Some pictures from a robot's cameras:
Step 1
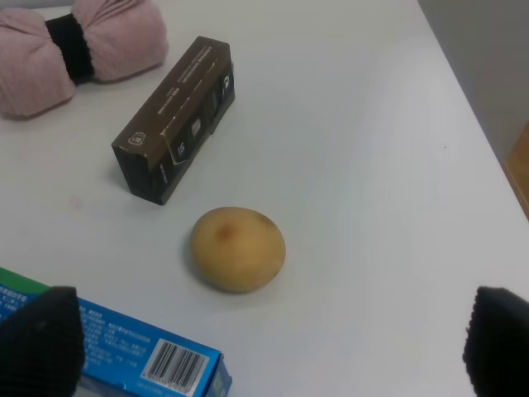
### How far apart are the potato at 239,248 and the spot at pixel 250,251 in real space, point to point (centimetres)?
Approximately 0.8cm

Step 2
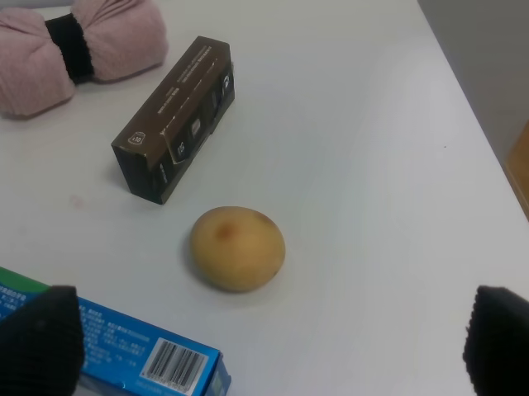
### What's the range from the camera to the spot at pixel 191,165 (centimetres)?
Approximately 47.4cm

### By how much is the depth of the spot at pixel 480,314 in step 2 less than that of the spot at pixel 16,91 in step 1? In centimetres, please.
35.8cm

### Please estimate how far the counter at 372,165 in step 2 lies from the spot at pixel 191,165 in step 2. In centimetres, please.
Approximately 17.1cm

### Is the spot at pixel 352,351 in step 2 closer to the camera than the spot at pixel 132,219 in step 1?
Yes

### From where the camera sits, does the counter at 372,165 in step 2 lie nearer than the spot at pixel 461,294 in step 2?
No

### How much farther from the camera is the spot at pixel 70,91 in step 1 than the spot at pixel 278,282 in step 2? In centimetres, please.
11.0cm

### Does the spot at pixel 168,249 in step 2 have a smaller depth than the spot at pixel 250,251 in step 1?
No

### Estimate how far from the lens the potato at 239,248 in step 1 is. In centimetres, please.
Approximately 36.1cm

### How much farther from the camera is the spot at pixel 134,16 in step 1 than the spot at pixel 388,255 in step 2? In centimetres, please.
7.7cm

